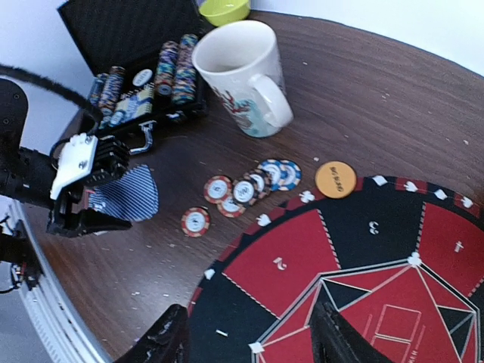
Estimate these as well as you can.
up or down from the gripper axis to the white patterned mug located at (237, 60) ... Up.
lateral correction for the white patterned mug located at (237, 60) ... Left.
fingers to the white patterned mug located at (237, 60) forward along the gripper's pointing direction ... 28.0 cm.
